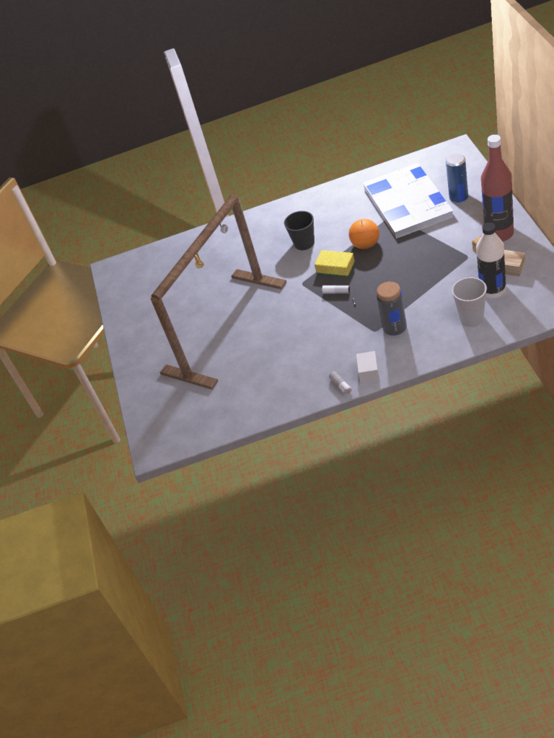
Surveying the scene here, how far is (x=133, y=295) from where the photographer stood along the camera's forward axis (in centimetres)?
271.2

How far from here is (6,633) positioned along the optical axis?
7.534 ft

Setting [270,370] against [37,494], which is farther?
[37,494]

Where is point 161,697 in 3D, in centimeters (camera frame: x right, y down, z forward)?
(-32.2, 91.4, 269.9)

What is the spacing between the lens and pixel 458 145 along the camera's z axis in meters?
2.855

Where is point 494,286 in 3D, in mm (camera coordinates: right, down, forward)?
(536, -203, 2388)

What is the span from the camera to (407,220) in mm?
2642

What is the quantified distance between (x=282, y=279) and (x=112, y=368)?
510 mm

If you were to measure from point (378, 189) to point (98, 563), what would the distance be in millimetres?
1282

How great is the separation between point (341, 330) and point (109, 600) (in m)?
0.876

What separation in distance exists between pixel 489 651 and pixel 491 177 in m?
1.334

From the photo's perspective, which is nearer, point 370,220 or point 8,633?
point 8,633

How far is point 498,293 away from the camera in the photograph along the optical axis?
240.8 cm

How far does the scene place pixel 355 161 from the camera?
14.550ft

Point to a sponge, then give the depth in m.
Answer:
(335, 264), 2.568 m

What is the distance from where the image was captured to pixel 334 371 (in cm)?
234.1

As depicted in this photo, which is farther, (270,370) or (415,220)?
(415,220)

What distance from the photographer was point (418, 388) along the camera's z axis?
346.9 centimetres
